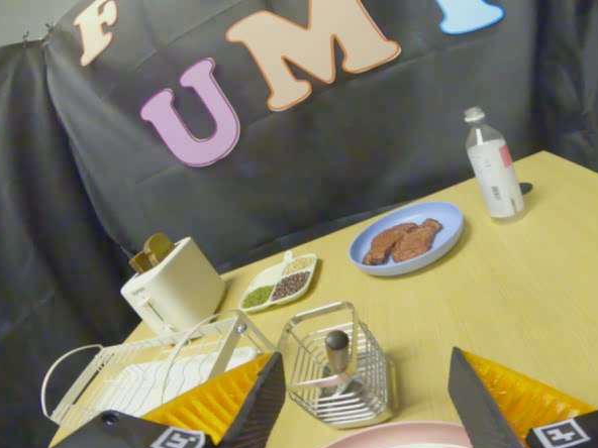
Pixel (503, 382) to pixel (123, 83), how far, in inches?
45.6 inches
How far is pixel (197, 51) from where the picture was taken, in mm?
772 millimetres
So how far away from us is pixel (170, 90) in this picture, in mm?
840 millimetres
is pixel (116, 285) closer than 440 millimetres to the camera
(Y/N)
N
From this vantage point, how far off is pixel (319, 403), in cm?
25.4 centimetres
